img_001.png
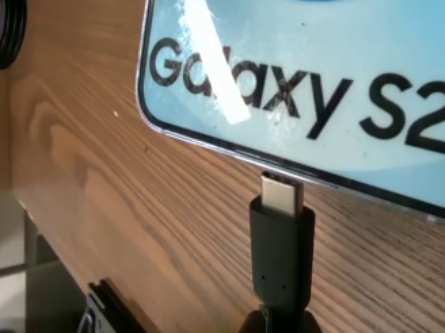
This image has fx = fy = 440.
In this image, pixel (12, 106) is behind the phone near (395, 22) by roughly 71 centimetres.
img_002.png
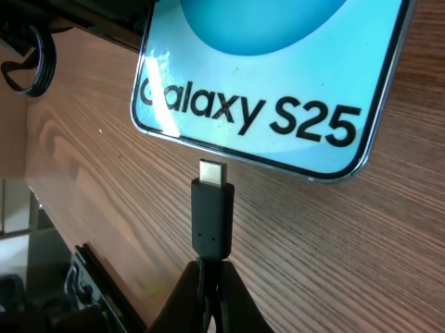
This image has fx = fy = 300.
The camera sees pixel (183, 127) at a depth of 8 centimetres.
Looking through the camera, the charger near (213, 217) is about 9 centimetres away.
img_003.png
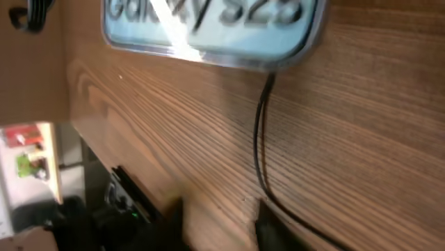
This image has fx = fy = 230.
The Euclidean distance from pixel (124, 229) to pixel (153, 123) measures 19 centimetres.
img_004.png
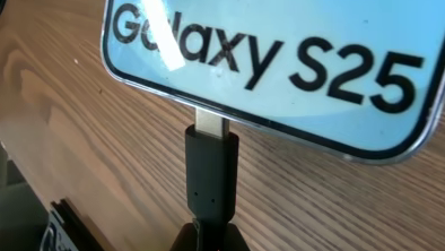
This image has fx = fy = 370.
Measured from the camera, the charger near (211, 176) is 9 centimetres away.
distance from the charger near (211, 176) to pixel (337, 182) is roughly 14 centimetres
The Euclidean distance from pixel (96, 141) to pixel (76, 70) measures 9 centimetres.
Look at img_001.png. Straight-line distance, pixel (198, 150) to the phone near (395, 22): 29 centimetres.
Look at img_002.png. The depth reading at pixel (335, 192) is 20 centimetres.
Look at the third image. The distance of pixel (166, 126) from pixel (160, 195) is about 13 centimetres.
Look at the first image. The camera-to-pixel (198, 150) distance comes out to 35 centimetres.
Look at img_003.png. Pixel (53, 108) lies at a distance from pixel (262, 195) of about 76 centimetres.
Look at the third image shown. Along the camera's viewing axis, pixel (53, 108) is 71 centimetres out.
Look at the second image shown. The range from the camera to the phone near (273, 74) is 7 centimetres.
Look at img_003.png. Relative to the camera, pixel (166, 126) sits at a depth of 34 centimetres.
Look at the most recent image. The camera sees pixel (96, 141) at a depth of 42 centimetres.
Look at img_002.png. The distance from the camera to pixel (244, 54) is 7 centimetres.
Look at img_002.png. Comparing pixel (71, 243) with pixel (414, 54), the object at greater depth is pixel (71, 243).
